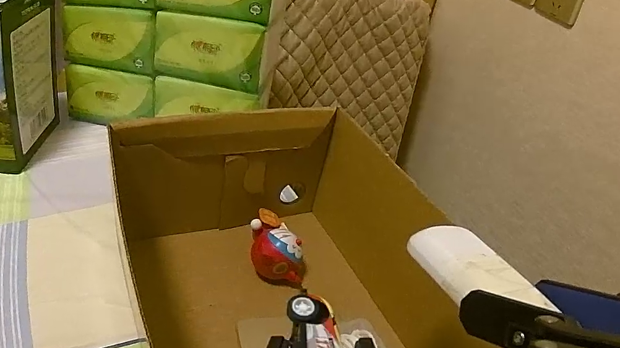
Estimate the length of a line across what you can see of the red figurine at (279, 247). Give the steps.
Actual size ≈ 4.3 cm
Opposite edges: (251, 247), (301, 248)
Size in pixels = √((301 − 251)² + (248 − 247)²) = 50 px
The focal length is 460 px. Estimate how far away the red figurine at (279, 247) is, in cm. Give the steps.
Depth = focal length × actual size ÷ size in pixels = 460 × 4.3 ÷ 50 = 39.6 cm
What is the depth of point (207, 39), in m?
0.46
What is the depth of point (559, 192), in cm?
72.6
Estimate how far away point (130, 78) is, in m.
0.50
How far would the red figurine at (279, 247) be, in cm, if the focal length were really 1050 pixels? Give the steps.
Depth = focal length × actual size ÷ size in pixels = 1050 × 4.3 ÷ 50 = 90.3 cm
